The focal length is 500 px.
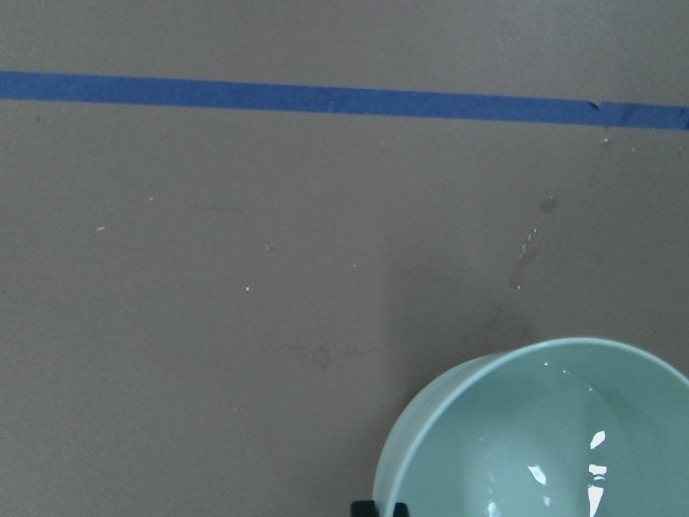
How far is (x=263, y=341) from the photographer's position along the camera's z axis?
0.611 ft

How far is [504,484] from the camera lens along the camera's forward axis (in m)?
0.189

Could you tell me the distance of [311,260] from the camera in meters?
0.189

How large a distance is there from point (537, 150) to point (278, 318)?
0.123 m

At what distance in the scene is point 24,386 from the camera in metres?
0.176

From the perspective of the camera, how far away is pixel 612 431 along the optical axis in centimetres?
19.0

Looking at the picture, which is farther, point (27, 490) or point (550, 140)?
point (550, 140)

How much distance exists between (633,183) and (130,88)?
20.1 centimetres

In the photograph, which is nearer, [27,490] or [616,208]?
[27,490]

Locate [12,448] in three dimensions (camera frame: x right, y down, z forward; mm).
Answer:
(-117, 66, 175)

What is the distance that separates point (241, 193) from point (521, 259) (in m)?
0.112

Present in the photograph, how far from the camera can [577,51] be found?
205 millimetres

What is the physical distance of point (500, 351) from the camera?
0.197 m

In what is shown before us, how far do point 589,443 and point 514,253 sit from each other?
0.078 meters

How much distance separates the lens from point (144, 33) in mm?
185

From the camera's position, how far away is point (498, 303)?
197mm

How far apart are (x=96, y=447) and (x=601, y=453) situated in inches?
7.42

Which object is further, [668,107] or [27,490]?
[668,107]

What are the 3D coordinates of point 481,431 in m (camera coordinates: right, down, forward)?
(0.052, 0.064, 0.188)

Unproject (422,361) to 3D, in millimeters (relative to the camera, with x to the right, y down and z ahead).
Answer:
(30, 39, 193)

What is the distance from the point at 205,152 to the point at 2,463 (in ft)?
0.431
